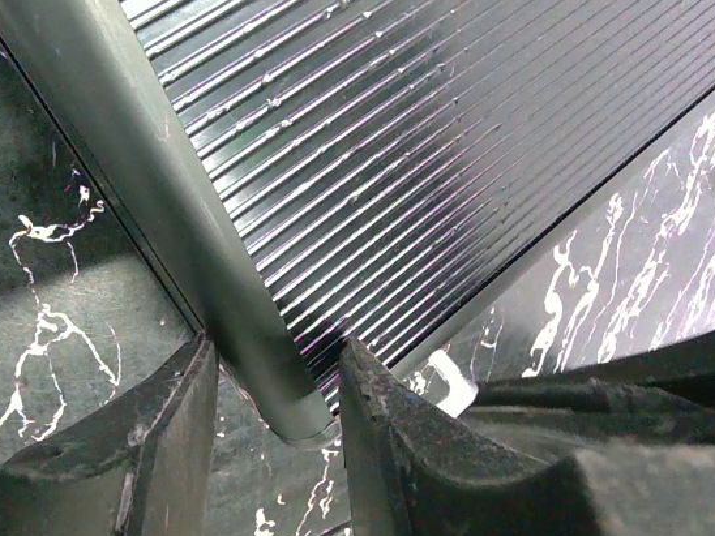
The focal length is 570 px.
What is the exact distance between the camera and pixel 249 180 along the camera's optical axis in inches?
4.45

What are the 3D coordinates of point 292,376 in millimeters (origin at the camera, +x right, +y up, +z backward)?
(-16, -27, -140)

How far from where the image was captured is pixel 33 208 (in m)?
0.145

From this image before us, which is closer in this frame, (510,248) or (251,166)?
(251,166)

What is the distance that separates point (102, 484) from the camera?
0.049 m

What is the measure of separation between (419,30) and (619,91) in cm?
8.6

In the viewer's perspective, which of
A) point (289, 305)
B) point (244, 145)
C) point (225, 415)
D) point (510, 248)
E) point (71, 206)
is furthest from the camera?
point (225, 415)

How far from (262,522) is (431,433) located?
224 millimetres

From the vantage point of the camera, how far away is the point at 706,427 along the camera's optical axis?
0.157 metres

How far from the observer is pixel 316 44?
11.2 centimetres

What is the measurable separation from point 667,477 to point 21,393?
0.180 metres

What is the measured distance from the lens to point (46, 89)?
0.311ft

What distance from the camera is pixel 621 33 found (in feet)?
0.567

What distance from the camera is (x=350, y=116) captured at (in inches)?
4.82

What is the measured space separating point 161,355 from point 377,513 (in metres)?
0.135

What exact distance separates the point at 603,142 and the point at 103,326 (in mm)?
169

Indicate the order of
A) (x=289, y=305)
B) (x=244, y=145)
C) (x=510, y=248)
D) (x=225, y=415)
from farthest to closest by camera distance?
1. (x=225, y=415)
2. (x=510, y=248)
3. (x=289, y=305)
4. (x=244, y=145)

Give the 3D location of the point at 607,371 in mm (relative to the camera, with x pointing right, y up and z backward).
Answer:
(77, -32, -186)

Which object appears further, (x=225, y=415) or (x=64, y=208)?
(x=225, y=415)

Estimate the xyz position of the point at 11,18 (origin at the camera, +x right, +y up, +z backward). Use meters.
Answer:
(-0.056, 0.041, -0.085)

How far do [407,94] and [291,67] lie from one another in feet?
0.103

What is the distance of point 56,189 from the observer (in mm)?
147
